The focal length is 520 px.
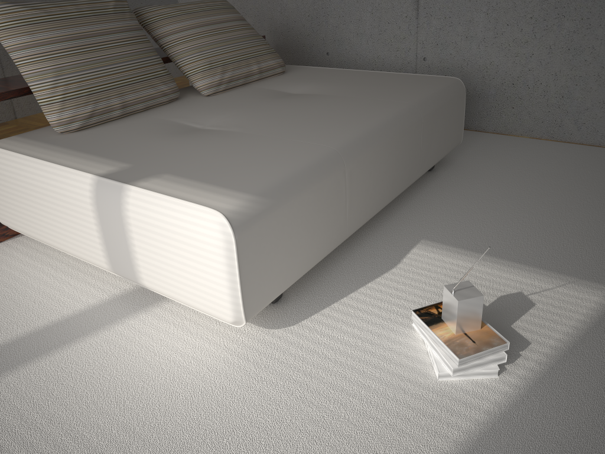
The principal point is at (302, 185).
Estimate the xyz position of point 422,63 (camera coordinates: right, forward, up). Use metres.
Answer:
(0.90, 3.93, 0.91)

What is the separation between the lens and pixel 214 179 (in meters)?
1.85

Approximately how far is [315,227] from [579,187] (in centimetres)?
172

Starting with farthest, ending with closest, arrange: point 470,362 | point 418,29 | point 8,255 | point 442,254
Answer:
1. point 418,29
2. point 8,255
3. point 442,254
4. point 470,362

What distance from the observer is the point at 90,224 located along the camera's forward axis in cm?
204

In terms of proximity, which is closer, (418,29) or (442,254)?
(442,254)

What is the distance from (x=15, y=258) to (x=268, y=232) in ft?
4.74

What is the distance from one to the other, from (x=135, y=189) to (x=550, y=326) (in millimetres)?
1520

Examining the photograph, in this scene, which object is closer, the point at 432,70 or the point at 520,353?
the point at 520,353

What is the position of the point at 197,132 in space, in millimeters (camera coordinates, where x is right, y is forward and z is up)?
(-485, 2417, 243)

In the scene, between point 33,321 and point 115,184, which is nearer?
point 115,184

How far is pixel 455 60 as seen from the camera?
3.78m

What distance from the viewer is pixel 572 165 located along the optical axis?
315 centimetres

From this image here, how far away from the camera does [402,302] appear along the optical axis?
1983mm

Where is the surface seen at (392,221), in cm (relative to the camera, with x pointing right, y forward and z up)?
(45, 260, -18)

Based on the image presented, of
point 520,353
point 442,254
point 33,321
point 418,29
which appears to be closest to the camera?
point 520,353

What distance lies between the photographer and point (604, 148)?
338 centimetres

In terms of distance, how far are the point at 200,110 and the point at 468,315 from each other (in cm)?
174

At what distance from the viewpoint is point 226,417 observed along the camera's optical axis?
152 cm

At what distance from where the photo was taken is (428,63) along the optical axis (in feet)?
12.8

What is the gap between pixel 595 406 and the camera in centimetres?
149

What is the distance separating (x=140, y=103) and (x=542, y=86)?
2.59 m

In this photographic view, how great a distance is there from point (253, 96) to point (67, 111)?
1.01 m
